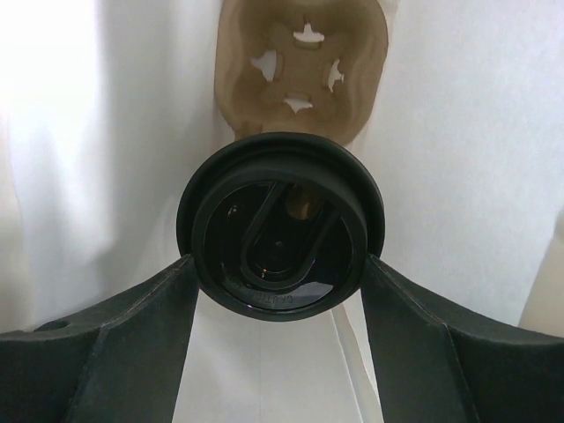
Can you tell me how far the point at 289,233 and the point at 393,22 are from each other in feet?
0.493

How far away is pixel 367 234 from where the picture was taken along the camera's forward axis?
145 millimetres

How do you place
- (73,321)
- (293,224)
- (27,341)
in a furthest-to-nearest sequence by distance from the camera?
(293,224) → (73,321) → (27,341)

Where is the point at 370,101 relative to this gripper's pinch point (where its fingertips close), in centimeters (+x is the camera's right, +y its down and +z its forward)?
(5.8, -9.2, 7.1)

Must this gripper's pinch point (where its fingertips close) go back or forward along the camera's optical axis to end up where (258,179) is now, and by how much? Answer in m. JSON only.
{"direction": "back", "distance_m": 0.023}

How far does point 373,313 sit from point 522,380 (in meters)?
0.069

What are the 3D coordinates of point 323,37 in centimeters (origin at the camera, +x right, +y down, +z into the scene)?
(2.6, -11.3, 21.8)

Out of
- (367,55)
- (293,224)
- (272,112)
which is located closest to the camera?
(293,224)

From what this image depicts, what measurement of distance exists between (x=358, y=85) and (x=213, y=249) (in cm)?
14.4

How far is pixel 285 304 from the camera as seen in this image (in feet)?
0.487

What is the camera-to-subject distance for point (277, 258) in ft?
0.472

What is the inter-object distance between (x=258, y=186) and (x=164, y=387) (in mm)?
74

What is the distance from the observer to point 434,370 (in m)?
0.070

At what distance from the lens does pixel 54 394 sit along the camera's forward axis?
56 mm

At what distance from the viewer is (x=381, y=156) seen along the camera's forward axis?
0.785 feet

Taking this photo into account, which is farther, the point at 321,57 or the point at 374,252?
the point at 321,57

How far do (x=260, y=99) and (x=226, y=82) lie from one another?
2.6cm

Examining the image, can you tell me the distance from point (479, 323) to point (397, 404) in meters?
0.035

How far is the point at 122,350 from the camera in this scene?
74 mm

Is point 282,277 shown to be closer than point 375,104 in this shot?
Yes

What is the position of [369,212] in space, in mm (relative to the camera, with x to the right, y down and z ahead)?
(36, -1, 142)

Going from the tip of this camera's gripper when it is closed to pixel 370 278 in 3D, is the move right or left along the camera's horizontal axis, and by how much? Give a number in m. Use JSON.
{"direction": "right", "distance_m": 0.033}

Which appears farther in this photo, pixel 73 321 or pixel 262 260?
pixel 262 260

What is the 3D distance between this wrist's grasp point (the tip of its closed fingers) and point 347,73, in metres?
0.137

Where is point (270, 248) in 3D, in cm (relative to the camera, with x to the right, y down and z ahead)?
(-0.5, 1.3, 14.2)

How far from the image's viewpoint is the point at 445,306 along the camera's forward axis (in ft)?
0.287

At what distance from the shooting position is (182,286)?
11.7 cm
